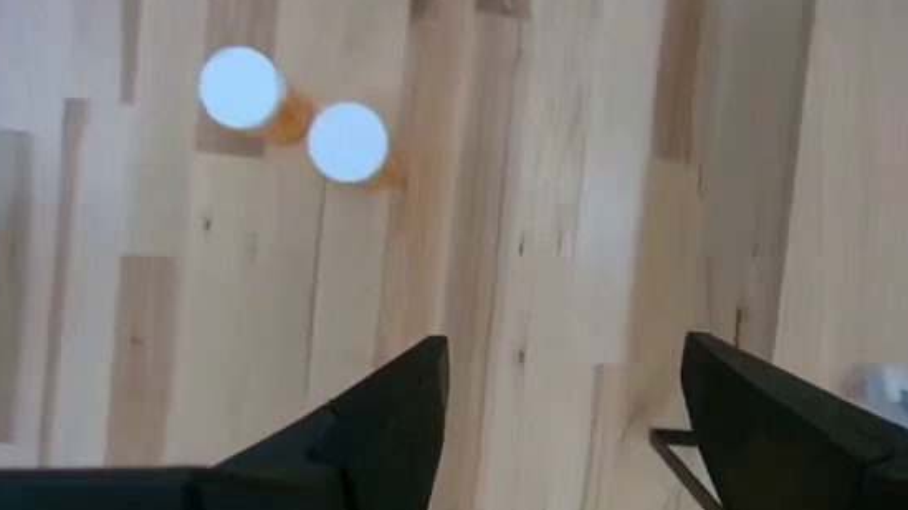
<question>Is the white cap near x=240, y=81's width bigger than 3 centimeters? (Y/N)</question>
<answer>Y</answer>
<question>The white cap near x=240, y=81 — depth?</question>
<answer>approx. 29.5 centimeters</answer>
